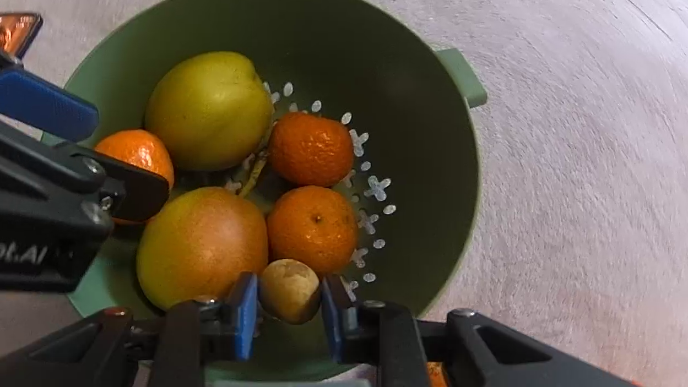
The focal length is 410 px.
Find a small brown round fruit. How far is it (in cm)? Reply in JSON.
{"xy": [288, 292], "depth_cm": 13.7}
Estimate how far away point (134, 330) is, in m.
0.086
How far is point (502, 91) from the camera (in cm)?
27.8
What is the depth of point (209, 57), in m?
0.207
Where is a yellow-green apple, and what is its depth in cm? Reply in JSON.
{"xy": [209, 110], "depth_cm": 19.6}
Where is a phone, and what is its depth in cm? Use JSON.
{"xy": [12, 30], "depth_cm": 27.2}
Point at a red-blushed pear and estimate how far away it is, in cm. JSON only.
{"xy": [202, 239], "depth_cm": 17.6}
